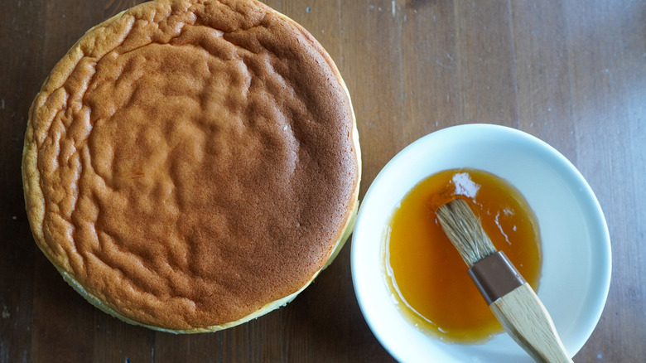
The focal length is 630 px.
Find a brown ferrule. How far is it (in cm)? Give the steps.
Pixel: (495, 276)
Opposite edges: (469, 270), (524, 283)
Span in the image = sqrt((524 - 469)**2 + (283 - 270)**2) = 57 px
Real span ~ 3.2 cm
Depth = focal length * real span / span in the image = 630 * 3.2 / 57 = 35.4 cm
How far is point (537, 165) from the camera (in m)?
0.369
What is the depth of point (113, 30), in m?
0.374
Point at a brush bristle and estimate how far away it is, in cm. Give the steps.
Pixel: (465, 231)
Opposite edges: (446, 203), (482, 258)
Span in the image = sqrt((482 - 446)**2 + (258 - 203)**2) = 66 px
Real span ~ 3.9 cm
Depth = focal length * real span / span in the image = 630 * 3.9 / 66 = 37.2 cm
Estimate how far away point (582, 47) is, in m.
0.433
